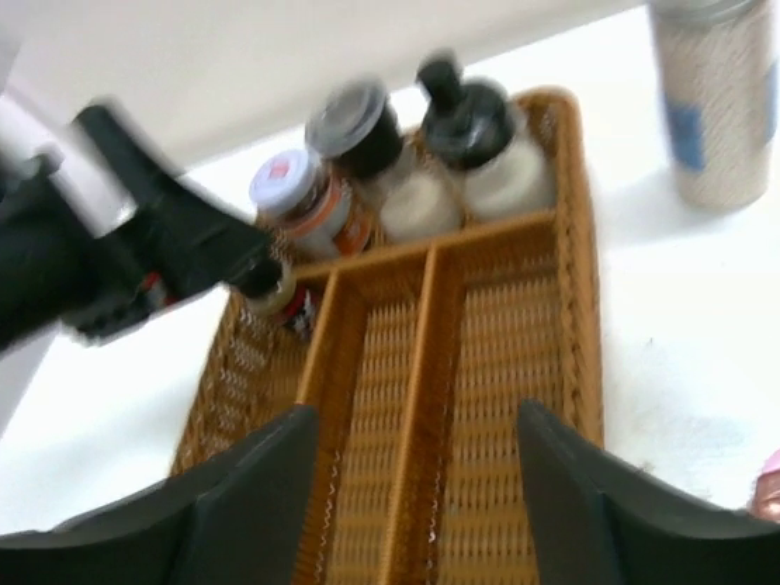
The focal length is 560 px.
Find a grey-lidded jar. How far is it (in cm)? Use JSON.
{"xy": [714, 42], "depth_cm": 26.4}
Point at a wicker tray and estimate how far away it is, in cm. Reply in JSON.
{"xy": [446, 329], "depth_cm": 37.4}
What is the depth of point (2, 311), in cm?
24.2
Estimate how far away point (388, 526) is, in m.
0.286
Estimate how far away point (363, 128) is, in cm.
34.4
